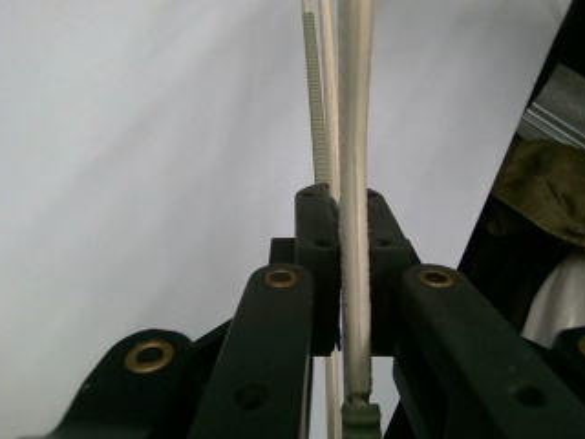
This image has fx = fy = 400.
point-to-point distance the spot at pixel (x=509, y=326)–the spot at pixel (x=187, y=97) (cm):
23.3
the spot at pixel (x=509, y=326) depth (from camera) (cm):
6.3
measured depth of the spot at pixel (x=582, y=335) (cm):
6.3
point-to-point distance the spot at pixel (x=395, y=326)–the spot at pixel (x=275, y=324) (cm):
3.2
more remote of the spot at pixel (x=72, y=331) and the spot at pixel (x=395, y=326):
spot at pixel (x=72, y=331)
farthest of the spot at pixel (x=187, y=97) and the spot at pixel (x=200, y=247):
spot at pixel (x=187, y=97)
the spot at pixel (x=200, y=247) / the spot at pixel (x=72, y=331) distance (cm):
7.1
